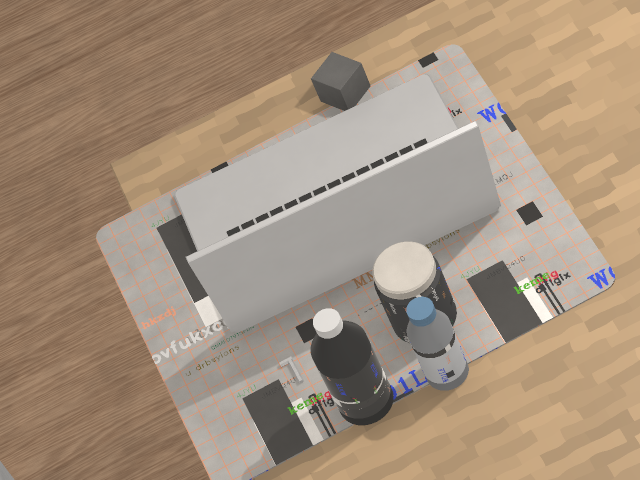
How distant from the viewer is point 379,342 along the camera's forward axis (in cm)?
260.7

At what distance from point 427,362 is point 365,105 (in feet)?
1.404

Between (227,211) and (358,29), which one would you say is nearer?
(227,211)

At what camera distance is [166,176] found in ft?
9.330

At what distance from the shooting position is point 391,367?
8.472ft

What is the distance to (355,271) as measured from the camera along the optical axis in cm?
265.5

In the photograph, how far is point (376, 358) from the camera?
2.501 meters

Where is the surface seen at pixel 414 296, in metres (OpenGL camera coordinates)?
(0.103, -0.062, -2.513)

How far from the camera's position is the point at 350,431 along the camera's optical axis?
2.550 meters

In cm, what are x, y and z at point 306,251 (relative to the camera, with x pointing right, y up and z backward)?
(-1.5, -1.3, -256.1)

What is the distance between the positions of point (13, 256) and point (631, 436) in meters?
1.882

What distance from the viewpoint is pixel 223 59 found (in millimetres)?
4241

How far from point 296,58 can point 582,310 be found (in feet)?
5.635

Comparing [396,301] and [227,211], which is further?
[227,211]

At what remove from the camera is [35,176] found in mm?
4200

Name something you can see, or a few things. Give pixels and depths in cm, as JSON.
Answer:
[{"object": "block", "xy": [340, 82], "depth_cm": 279.0}]

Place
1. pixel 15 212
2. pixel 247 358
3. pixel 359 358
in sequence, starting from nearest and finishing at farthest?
pixel 359 358 → pixel 247 358 → pixel 15 212

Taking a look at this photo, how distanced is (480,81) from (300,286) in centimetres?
36.5
